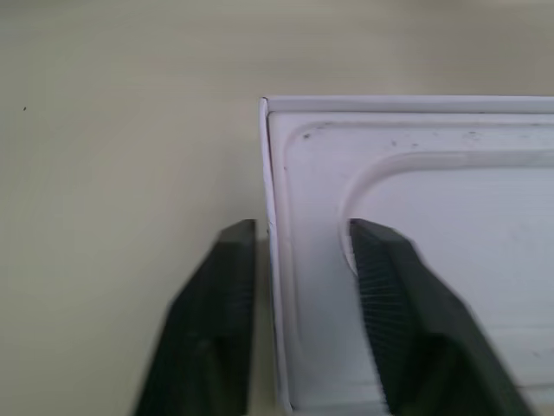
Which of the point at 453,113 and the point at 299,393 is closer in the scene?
the point at 299,393

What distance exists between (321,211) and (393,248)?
0.032 metres

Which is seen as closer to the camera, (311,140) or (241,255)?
(241,255)

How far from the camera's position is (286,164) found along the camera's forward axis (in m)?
0.109

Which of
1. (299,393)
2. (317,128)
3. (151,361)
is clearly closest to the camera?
(151,361)

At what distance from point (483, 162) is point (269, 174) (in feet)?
0.256

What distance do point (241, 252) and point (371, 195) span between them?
5.8 cm

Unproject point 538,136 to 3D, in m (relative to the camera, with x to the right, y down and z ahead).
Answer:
(0.097, -0.026, 0.123)

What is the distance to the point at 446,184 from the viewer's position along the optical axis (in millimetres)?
121

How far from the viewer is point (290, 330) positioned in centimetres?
8.9

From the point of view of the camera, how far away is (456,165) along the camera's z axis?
0.123m

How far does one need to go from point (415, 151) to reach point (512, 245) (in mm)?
44

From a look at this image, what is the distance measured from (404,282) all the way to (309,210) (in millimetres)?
42

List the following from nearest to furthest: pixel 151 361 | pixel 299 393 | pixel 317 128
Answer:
pixel 151 361 < pixel 299 393 < pixel 317 128

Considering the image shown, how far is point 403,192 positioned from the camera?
0.118m

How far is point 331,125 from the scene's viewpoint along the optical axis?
0.380 ft

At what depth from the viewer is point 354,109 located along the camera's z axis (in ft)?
0.388

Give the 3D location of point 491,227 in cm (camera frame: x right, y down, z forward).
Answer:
(7.4, 0.7, 11.4)

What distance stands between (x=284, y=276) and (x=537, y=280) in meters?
0.081

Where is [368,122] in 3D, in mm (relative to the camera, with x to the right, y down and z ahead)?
(33, -29, 118)

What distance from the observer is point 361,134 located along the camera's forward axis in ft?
0.385

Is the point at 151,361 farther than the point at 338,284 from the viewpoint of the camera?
No

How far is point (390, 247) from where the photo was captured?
7.5 centimetres
